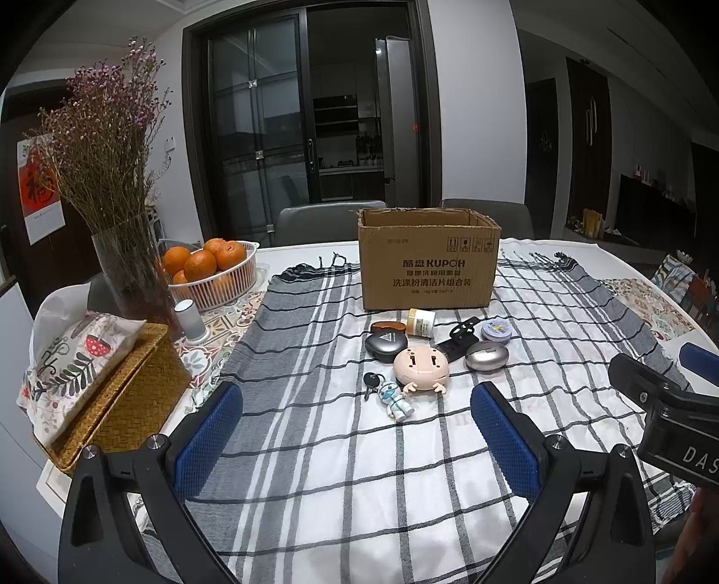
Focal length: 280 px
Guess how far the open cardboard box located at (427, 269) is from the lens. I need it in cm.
Around 42.9 cm.
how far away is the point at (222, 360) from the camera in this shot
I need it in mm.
Around 394 mm.
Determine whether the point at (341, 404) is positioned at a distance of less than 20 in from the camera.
Yes.
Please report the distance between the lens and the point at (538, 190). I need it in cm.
Around 252.7 cm.
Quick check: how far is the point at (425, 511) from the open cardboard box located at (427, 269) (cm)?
Around 34.3 cm.
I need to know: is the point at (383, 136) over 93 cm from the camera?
Yes.
